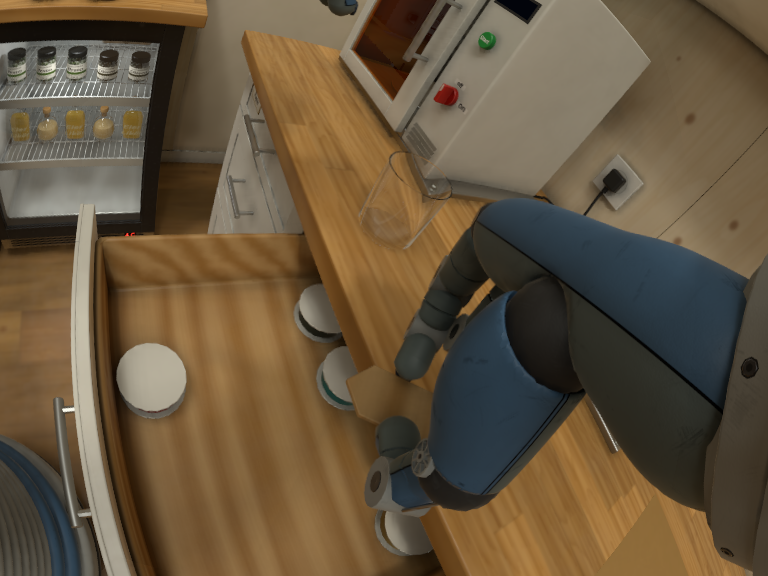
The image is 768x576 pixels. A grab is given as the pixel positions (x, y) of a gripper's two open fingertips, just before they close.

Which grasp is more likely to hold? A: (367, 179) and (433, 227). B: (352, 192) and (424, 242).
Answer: A

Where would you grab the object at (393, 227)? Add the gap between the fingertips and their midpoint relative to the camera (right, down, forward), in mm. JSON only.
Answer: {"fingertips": [[367, 181], [436, 227]], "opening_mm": 89, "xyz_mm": [19, -90, 417]}

